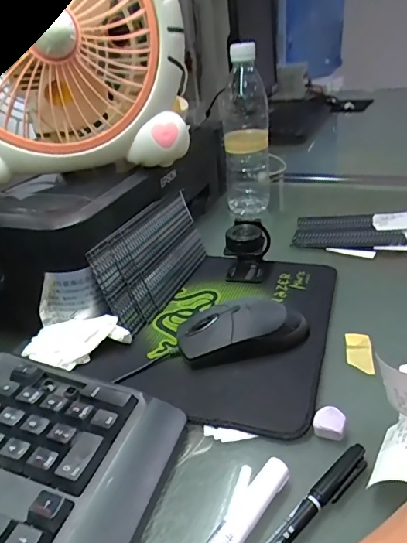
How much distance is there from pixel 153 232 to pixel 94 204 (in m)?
0.086

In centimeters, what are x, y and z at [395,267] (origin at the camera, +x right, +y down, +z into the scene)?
(22.0, -0.5, 49.4)

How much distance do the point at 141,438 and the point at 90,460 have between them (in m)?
0.036

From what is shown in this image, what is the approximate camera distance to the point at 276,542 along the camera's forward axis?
22.4cm

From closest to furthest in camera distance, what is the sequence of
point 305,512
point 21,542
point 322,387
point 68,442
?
point 21,542 < point 305,512 < point 68,442 < point 322,387

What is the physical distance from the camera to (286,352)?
362mm

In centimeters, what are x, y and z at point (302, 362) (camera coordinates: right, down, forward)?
(8.0, 7.4, 35.3)

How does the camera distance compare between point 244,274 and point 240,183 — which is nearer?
point 244,274

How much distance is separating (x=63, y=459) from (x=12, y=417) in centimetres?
5.0

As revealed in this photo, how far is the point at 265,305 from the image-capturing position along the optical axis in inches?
14.68

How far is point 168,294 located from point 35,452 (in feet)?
0.725

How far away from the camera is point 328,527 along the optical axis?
23.8cm

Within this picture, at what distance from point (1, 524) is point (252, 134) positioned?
1.704ft

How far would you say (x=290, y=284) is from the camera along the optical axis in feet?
1.532

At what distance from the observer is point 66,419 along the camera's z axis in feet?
0.917

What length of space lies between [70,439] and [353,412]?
193 millimetres

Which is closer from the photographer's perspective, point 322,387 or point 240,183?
point 322,387

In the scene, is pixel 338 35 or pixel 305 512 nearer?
pixel 305 512

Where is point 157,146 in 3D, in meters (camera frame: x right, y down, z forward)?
(-0.046, -0.126, 0.437)

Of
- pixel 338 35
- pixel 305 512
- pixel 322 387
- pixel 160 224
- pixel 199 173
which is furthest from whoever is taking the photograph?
pixel 338 35

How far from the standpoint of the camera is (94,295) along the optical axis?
0.386 m

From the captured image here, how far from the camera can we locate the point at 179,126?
44.6cm

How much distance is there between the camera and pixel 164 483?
272 millimetres
